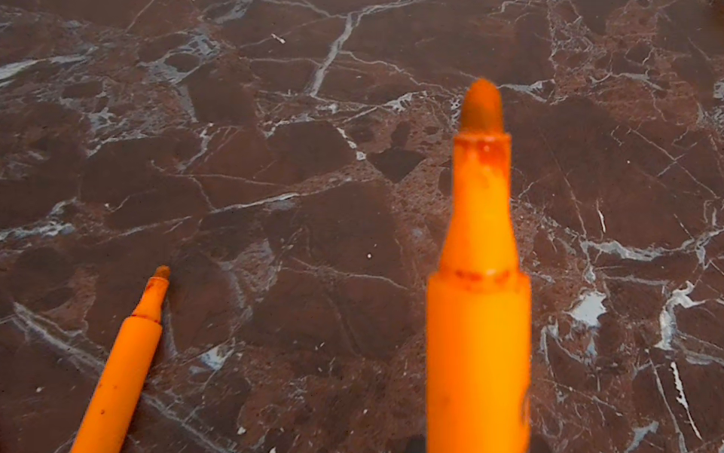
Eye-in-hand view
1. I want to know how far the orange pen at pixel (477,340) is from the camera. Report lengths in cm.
Around 6.6 centimetres.
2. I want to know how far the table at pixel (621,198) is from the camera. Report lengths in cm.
Around 26.9 centimetres.
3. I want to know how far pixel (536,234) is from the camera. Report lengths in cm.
Around 26.2 centimetres.
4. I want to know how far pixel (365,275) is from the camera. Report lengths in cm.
Around 25.9 centimetres.
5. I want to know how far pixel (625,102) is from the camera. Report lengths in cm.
Around 30.6 centimetres.
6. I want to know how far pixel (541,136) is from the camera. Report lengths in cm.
Around 29.6 centimetres.
